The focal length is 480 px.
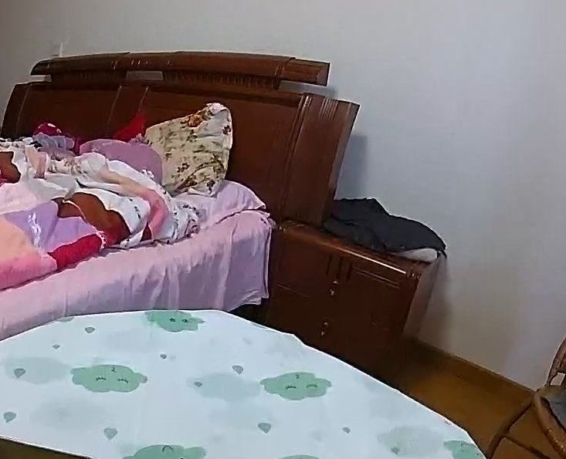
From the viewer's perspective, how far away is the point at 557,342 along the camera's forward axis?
158.7 centimetres

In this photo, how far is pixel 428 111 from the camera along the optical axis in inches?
67.60

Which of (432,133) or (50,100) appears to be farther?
(50,100)

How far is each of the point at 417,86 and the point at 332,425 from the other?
158.1cm

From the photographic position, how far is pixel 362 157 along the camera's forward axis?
6.078ft

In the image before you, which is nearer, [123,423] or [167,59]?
[123,423]

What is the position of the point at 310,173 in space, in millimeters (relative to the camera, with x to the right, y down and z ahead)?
(103, -202, 1711)

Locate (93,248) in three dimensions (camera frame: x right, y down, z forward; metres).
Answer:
(-0.459, 0.035, 1.098)

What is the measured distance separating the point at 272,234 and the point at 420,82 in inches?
32.53

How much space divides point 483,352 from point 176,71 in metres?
1.73

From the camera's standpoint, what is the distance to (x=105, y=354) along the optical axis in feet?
1.43

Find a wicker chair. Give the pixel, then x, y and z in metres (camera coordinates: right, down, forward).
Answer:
(559, 439), at (0.591, 0.371, 0.790)

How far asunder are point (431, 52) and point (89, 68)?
65.04 inches

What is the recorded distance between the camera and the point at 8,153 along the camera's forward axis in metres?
1.39

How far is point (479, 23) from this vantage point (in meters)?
1.58

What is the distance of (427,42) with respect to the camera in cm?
167.4

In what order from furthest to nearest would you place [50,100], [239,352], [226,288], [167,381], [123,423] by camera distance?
[50,100], [226,288], [239,352], [167,381], [123,423]

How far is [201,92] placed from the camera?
1927 mm

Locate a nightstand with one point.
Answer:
(347, 290)
